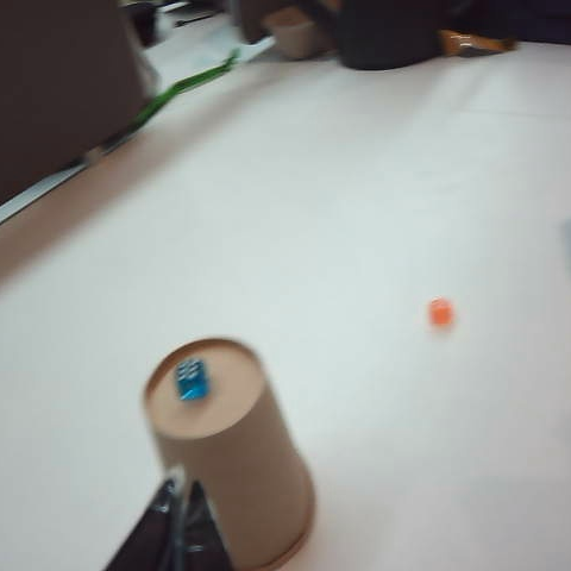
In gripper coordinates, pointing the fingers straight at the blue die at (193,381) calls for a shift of 0.8 centimetres to the left and 6.2 centimetres down.
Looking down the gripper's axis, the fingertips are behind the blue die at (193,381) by 11.0 centimetres.
